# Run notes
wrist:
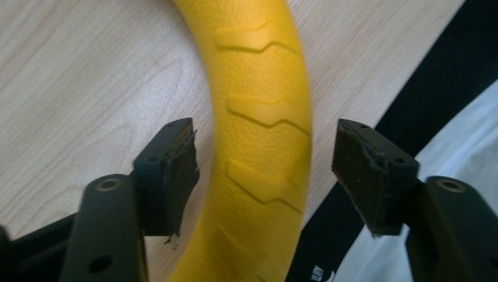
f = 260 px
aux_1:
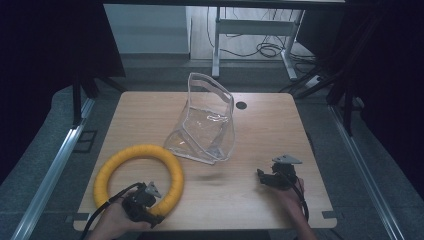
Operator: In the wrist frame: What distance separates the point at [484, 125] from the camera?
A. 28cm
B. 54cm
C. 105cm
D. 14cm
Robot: D
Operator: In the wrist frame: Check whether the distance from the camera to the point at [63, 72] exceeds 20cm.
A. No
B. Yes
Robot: A
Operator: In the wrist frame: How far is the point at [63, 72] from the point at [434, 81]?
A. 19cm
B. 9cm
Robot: A
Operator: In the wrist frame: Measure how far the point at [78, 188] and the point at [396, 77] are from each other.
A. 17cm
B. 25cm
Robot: A
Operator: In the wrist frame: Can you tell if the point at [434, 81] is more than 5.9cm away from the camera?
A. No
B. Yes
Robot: B
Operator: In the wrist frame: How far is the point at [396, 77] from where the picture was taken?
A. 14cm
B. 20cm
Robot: A
